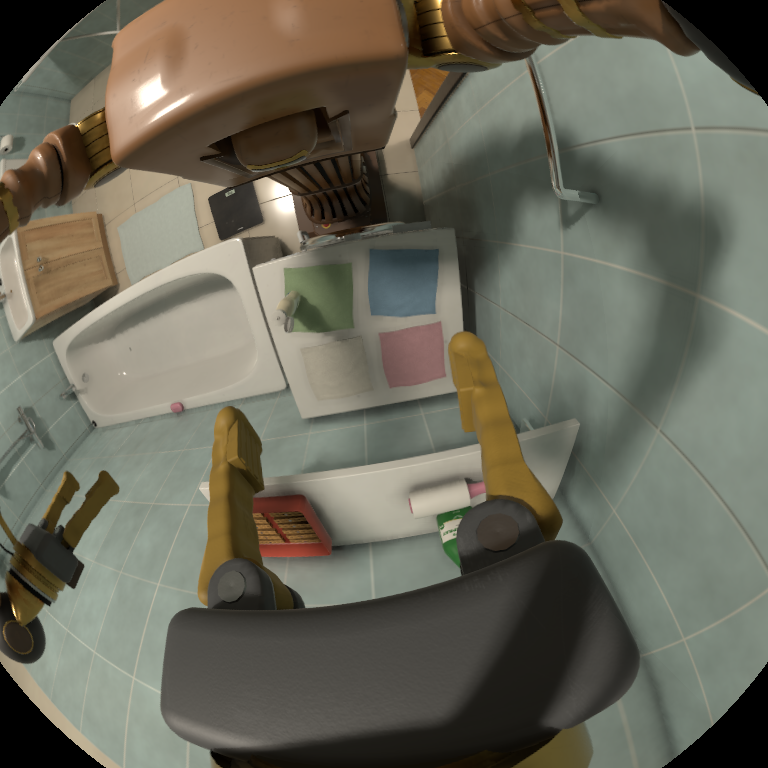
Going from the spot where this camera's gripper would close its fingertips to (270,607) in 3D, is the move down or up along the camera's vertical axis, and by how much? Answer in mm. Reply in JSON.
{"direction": "down", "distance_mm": 47}

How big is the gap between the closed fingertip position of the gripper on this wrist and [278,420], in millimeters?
1029

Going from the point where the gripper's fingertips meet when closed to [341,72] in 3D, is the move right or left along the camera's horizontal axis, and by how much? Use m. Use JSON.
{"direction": "left", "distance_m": 0.019}

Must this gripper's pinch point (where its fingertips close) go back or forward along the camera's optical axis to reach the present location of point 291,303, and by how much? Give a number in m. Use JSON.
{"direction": "forward", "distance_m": 0.542}

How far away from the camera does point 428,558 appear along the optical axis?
52.3 cm

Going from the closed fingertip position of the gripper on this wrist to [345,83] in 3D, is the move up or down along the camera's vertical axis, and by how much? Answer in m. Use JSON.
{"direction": "up", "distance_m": 0.282}

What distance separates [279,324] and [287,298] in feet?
0.278

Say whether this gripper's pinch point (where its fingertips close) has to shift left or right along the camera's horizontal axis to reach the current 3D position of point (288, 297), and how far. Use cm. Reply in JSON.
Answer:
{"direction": "left", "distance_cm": 23.1}

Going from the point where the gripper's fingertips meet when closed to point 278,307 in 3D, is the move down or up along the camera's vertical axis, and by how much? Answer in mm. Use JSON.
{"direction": "up", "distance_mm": 192}

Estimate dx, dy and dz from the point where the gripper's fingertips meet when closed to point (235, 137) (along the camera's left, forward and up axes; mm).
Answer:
(163, 87, 305)

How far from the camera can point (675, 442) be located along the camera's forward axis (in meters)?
0.239

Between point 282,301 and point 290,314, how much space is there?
0.133 ft

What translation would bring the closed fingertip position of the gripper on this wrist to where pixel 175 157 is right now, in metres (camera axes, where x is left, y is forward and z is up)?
(0.220, 0.054, 0.263)

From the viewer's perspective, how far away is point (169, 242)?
1.298 meters

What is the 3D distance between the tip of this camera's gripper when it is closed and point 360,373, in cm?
79.1

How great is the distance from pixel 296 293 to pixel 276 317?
0.154 meters

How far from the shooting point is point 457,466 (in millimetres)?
469

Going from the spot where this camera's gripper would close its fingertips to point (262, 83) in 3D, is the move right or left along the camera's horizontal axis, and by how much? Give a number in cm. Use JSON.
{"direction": "left", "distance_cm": 8.5}

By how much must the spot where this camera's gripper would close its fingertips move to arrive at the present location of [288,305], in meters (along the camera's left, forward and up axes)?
(0.219, 0.530, 0.199)

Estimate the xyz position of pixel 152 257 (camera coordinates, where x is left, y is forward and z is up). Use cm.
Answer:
(153.0, 131.9, 83.6)
